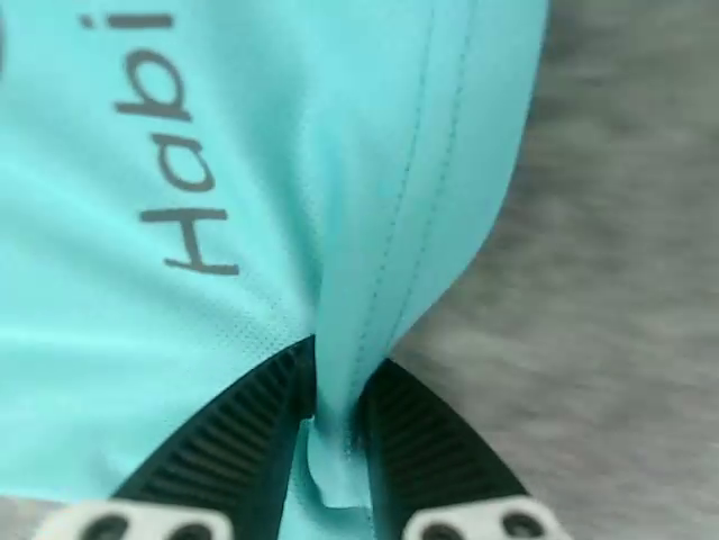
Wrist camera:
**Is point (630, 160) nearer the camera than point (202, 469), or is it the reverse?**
Point (202, 469)

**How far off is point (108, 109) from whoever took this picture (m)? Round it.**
0.11 meters

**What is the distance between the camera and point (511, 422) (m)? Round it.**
0.14 meters

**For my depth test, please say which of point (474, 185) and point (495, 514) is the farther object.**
Point (474, 185)

